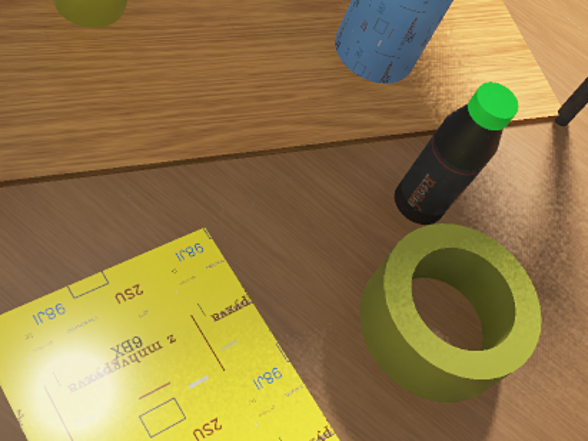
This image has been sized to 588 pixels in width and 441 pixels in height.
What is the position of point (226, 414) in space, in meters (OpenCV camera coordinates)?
(-0.041, 0.118, 0.481)

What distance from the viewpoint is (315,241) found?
581 mm

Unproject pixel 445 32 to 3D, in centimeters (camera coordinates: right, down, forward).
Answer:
(13.8, -17.0, 72.3)

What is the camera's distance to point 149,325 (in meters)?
0.496

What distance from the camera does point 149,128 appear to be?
1.911ft

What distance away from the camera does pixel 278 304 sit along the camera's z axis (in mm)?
547

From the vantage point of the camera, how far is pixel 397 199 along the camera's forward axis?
2.022ft

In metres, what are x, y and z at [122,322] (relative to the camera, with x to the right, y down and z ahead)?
(-0.107, 0.064, 0.492)

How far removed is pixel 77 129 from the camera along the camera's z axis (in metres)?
0.565

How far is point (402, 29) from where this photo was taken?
60.7 centimetres

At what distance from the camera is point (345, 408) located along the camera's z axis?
522 millimetres

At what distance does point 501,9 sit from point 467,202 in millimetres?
230

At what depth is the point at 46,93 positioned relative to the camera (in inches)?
22.56
